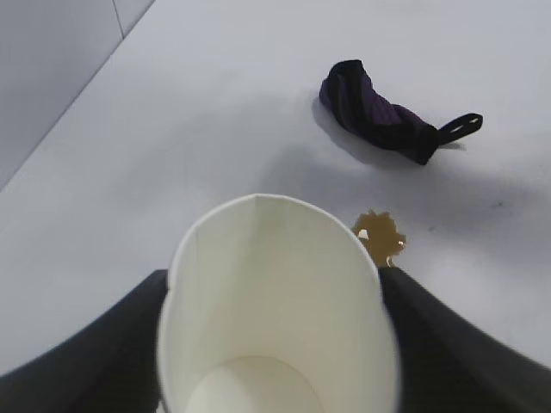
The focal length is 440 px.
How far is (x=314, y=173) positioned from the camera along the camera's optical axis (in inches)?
13.91

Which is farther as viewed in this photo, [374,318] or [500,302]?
[500,302]

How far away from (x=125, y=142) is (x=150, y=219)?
7.4 cm

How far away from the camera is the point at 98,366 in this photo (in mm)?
74

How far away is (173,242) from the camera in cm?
31.7

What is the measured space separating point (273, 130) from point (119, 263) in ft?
0.523

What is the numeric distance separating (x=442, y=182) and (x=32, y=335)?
1.018ft

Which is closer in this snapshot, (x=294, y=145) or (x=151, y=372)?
(x=151, y=372)

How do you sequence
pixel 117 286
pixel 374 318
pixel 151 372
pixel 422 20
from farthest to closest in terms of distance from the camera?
pixel 422 20, pixel 117 286, pixel 374 318, pixel 151 372

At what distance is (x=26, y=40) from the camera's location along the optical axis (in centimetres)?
30.8

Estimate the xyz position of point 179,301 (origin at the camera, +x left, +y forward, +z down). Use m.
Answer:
(0.028, 0.123, 0.030)

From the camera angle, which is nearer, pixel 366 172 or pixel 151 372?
pixel 151 372

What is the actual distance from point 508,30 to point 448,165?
19.1 centimetres

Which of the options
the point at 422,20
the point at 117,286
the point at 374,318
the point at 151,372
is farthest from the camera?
the point at 422,20

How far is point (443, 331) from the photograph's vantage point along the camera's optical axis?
8.6cm

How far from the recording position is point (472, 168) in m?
0.367

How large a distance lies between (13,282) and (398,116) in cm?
29.9

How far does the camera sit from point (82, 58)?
0.369 m

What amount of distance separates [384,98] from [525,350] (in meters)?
0.207

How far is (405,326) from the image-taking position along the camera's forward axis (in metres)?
0.099

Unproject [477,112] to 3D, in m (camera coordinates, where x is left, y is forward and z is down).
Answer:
(-0.174, 0.397, -0.073)

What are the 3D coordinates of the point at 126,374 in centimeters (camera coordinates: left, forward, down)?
(2.9, 8.4, 3.4)

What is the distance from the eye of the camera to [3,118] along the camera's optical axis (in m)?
0.311
